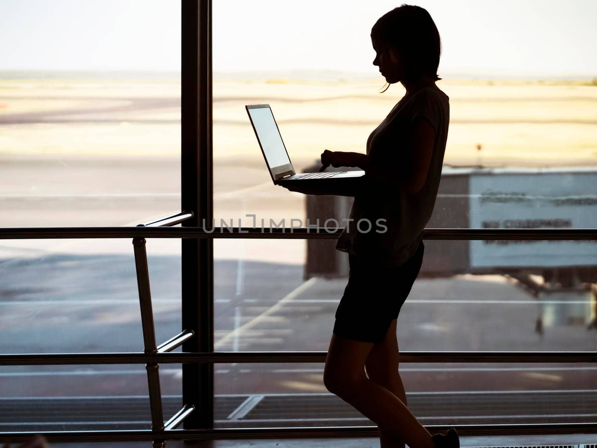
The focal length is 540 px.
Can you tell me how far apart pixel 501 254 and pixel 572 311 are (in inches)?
38.3

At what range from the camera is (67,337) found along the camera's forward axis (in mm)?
6568

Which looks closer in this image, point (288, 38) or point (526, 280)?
point (288, 38)

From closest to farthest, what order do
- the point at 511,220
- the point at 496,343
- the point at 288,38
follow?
1. the point at 288,38
2. the point at 511,220
3. the point at 496,343

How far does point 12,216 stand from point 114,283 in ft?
6.71

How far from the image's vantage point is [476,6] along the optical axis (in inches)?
105

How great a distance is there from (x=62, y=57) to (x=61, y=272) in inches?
195

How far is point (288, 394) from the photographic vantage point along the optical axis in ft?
13.6

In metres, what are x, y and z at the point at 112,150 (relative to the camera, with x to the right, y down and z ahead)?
(-1.00, -0.39, 2.89)

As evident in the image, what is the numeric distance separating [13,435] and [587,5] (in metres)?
3.42

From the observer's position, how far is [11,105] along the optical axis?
3219mm

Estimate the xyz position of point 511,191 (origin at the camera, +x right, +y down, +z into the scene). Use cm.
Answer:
(152, -23, 388)

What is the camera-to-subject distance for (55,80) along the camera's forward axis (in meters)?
2.78

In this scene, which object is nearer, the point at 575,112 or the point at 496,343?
the point at 575,112

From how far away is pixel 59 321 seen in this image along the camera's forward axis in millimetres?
6656

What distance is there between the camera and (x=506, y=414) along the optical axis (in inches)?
135

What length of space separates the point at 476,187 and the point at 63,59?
2646mm

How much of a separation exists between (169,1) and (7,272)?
6449 mm

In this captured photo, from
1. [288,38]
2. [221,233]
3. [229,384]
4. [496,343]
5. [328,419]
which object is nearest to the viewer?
[221,233]

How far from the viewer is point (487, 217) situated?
3.99 meters

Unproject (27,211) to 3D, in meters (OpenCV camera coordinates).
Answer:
(-2.76, -0.13, 5.50)

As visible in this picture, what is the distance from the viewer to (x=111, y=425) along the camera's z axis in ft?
10.6

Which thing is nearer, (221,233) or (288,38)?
(221,233)
